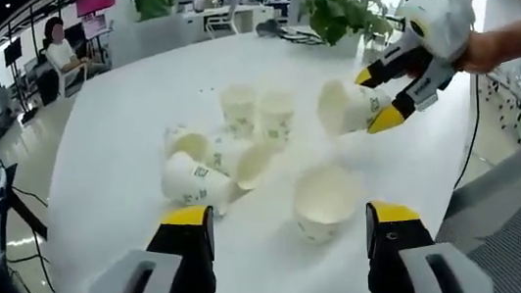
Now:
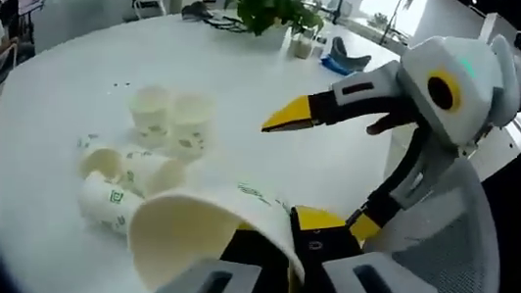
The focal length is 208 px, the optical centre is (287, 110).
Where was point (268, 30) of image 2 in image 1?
[342, 40]
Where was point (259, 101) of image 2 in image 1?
hidden
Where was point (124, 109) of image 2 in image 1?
[210, 109]
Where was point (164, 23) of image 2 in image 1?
[240, 39]
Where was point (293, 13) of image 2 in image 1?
[362, 20]
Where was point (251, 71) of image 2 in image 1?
[330, 76]
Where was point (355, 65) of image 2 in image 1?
hidden
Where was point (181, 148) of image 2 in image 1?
[268, 139]
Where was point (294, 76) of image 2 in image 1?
hidden
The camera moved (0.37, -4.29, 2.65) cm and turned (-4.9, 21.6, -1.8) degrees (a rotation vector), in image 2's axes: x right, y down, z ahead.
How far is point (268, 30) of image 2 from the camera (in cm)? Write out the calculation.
In image 1: (342, 40)
Lens distortion: small
With the camera's turn undone = (342, 40) rotated by (4.9, -21.6, 1.8) degrees = (265, 22)
Shift in y = 22 - 30 = -8 px, too small to triangulate
Depth by eye ≈ 77.4 cm
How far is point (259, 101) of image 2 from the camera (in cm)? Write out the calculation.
In image 1: hidden, so can't triangulate
Depth by eye ≈ 48.9 cm
